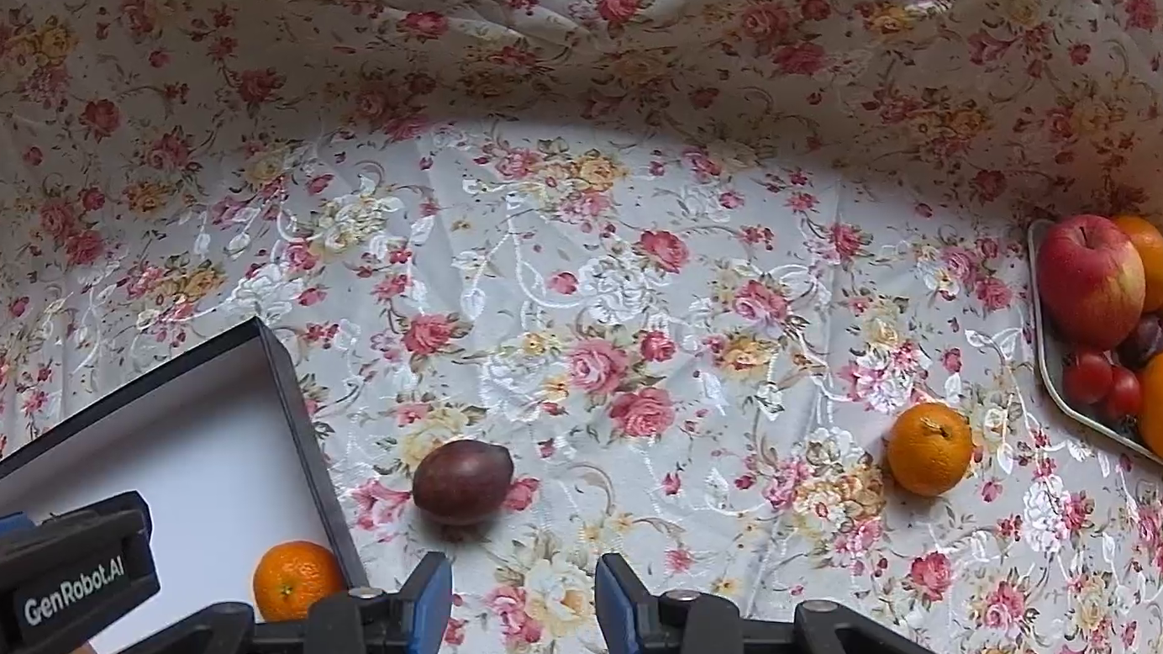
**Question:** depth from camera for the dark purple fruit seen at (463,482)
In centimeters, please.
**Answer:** About 24.2 cm

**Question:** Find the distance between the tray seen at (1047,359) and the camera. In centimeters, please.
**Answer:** About 27.3 cm

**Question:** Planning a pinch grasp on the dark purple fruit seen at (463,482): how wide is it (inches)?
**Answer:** About 1.6 in

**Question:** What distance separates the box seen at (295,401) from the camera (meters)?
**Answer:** About 0.258 m

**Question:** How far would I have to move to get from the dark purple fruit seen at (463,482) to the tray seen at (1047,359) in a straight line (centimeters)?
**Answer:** About 33.7 cm

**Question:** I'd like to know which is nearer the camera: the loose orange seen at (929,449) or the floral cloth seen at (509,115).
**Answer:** The loose orange

